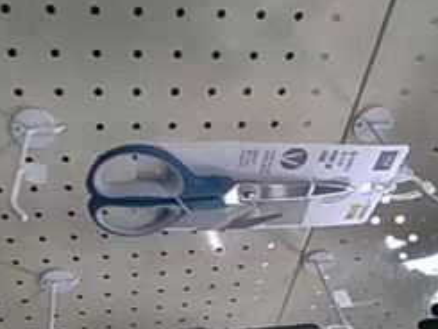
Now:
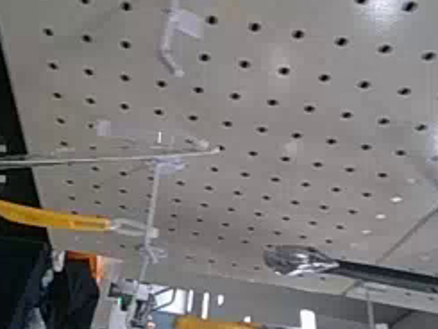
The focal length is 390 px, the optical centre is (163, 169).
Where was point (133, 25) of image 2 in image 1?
[1, 174]
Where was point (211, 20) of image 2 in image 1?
[65, 159]
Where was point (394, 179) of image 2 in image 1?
[256, 249]
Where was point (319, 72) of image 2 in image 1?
hidden
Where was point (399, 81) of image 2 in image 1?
hidden
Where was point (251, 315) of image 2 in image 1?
out of view
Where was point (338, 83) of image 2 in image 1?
hidden
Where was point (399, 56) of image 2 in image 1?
hidden
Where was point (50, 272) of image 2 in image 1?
out of view
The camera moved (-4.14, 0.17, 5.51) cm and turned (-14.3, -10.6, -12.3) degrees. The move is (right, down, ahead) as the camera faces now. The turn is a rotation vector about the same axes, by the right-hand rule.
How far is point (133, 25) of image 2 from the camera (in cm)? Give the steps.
Match in image 1: (1, 174)
Lens distortion: small
Without the rotation = (1, 174) rotated by (14.3, 10.6, 12.3) degrees = (89, 51)
Disparity in x = 89 - 133 = -44 px
Pixels from centre = 89 - 163 = -74 px
Depth = (focal length * move right - pixels from centre * move ahead) / disparity = (390 * (-4.14) - (-74) * 5.51) / (-44) = (-1614.6 - (-407.74)) / (-44) = -1206.86 / (-44) = 27.4 cm
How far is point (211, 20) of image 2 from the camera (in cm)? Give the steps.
Match in image 1: (65, 159)
Lens distortion: small
Without the rotation = (65, 159) rotated by (14.3, 10.6, 12.3) degrees = (151, 47)
Disparity in x = 151 - 211 = -60 px
Pixels from centre = 151 - 163 = -12 px
Depth = (focal length * move right - pixels from centre * move ahead) / disparity = (390 * (-4.14) - (-12) * 5.51) / (-60) = (-1614.6 - (-66.12)) / (-60) = -1548.48 / (-60) = 25.8 cm
